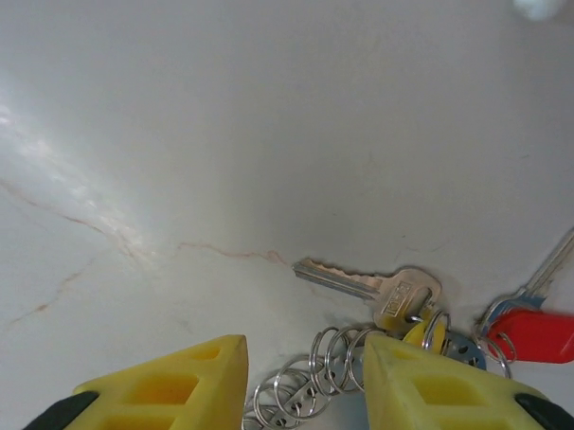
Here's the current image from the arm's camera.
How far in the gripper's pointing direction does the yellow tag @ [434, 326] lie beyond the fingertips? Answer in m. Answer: The yellow tag @ [434, 326] is 0.030 metres ahead.
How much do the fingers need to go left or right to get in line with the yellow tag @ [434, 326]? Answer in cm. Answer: Looks like 4.4 centimetres to the right.
